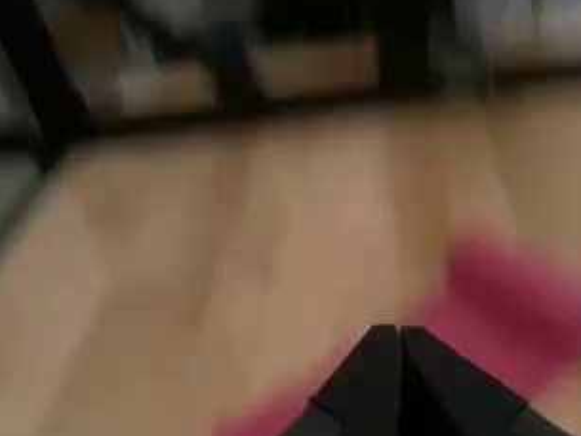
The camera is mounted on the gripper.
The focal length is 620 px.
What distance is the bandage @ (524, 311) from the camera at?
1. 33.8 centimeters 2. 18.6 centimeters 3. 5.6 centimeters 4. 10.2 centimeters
1.
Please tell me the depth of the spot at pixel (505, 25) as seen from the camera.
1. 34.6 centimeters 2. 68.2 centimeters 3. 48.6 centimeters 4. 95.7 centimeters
2.
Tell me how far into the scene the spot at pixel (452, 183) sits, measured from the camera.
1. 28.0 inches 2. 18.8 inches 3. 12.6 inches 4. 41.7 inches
2.
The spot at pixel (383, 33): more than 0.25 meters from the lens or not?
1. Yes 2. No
1.
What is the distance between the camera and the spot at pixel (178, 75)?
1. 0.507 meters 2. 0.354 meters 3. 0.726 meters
3.
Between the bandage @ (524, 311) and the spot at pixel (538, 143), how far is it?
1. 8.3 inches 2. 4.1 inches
1.
